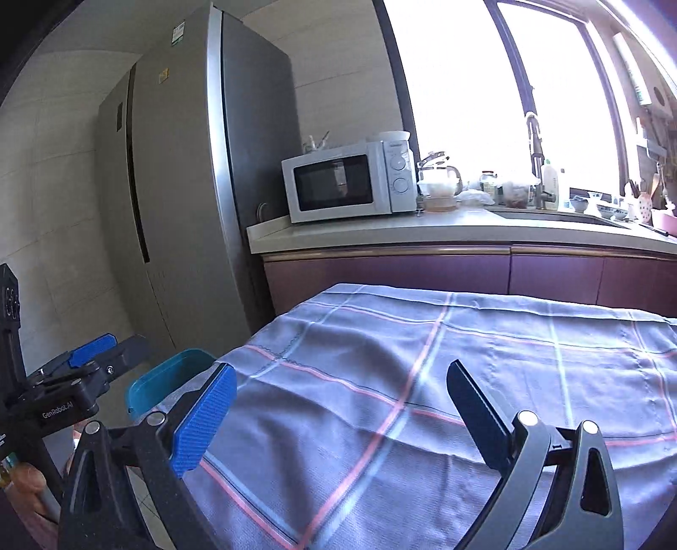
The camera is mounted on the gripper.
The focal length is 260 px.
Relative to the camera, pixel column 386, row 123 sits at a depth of 97.5 centimeters.
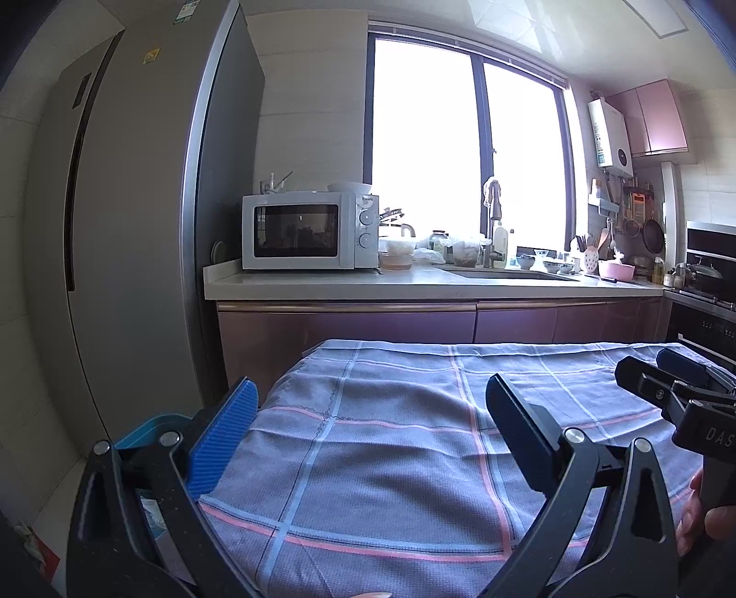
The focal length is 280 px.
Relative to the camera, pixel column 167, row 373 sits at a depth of 58.2 centimeters.
